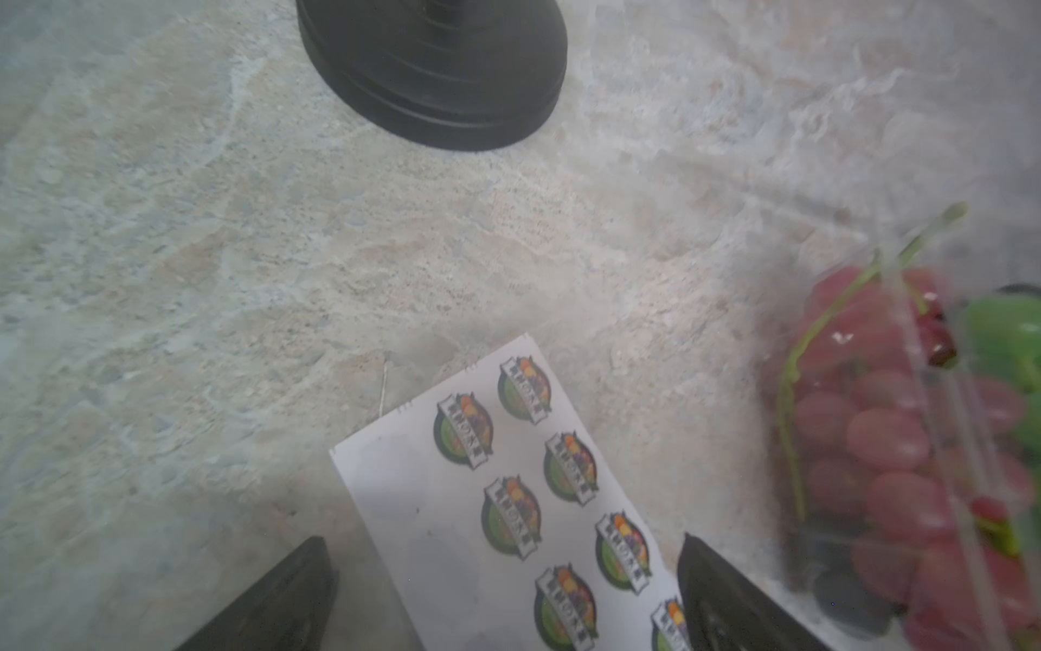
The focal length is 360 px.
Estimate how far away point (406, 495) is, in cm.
10.6
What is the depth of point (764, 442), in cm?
14.5
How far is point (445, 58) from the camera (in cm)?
14.6
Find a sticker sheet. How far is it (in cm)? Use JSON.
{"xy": [518, 548], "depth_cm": 10.9}
